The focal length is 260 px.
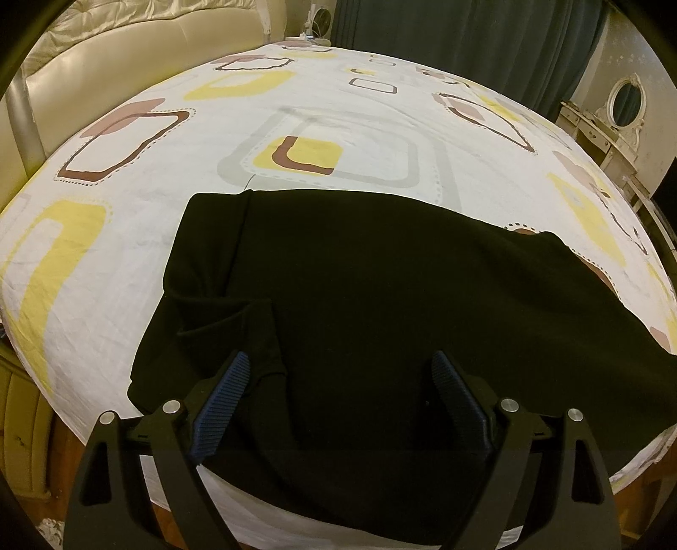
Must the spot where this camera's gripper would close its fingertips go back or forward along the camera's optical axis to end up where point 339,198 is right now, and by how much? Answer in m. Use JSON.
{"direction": "forward", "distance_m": 0.041}

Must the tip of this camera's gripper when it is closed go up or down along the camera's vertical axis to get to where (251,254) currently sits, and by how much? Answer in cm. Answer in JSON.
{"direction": "up", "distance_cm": 5.1}

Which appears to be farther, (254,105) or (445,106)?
(445,106)

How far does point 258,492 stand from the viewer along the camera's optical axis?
0.090 meters

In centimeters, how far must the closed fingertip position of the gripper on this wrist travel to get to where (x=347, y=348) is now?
0.4

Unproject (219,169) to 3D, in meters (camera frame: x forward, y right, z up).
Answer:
(0.216, -0.118, 0.109)

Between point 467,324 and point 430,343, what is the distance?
29 mm

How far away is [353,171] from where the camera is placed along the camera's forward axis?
0.764ft

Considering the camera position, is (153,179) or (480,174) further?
(480,174)

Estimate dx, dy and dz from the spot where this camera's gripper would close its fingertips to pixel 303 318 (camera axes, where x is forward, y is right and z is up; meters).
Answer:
(0.005, -0.019, 0.016)

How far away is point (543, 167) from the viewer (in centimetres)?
36.6

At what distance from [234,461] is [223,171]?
236mm

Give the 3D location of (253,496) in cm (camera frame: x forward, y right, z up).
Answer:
(9.1, -4.3, -10.6)

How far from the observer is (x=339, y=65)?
23.29 inches

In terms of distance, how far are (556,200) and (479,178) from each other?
0.578 feet

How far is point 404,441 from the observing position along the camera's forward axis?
11.3cm

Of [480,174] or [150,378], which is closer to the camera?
[150,378]

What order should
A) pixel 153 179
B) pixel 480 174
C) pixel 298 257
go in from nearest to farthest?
pixel 298 257 < pixel 153 179 < pixel 480 174

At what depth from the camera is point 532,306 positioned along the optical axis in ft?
0.523

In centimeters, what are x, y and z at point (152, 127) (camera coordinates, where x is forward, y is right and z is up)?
(28.0, -30.5, 25.0)

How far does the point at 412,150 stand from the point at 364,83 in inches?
13.74

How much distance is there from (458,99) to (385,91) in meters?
0.264

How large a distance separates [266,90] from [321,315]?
0.467 metres

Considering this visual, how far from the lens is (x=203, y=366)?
0.116 meters

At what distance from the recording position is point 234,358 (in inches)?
3.97

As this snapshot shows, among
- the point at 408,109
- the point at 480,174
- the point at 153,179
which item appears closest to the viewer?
the point at 153,179

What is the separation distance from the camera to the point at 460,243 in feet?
0.554
